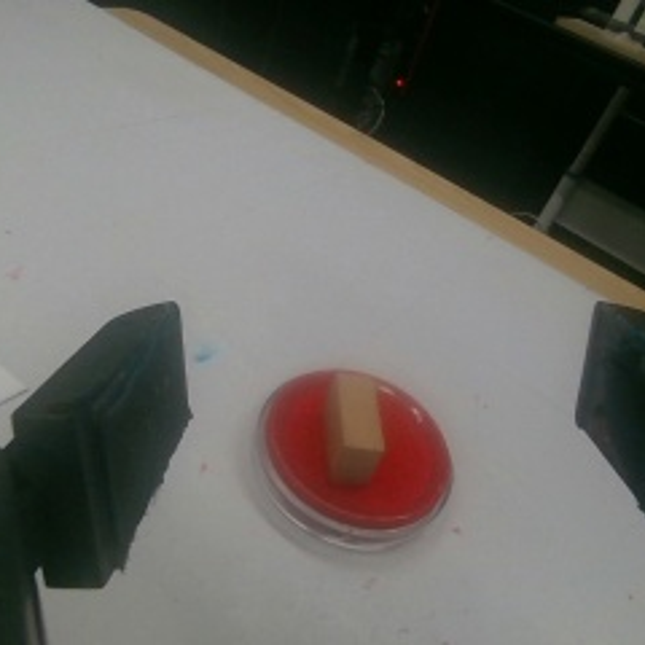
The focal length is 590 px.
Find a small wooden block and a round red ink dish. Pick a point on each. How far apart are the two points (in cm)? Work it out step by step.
Small wooden block: pixel (356, 442), depth ≈ 19.9 cm
Round red ink dish: pixel (369, 517), depth ≈ 20.4 cm
Difference in the image plane ≈ 2.8 cm
Depth difference = 20.4 - 19.9 = 0.5 cm
Straight-line distance = √(difference in the image plane² + depth difference²) = √(2.8² + 0.5²) = 2.8 cm
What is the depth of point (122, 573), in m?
0.181
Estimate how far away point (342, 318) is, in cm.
31.3
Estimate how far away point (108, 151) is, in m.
0.373
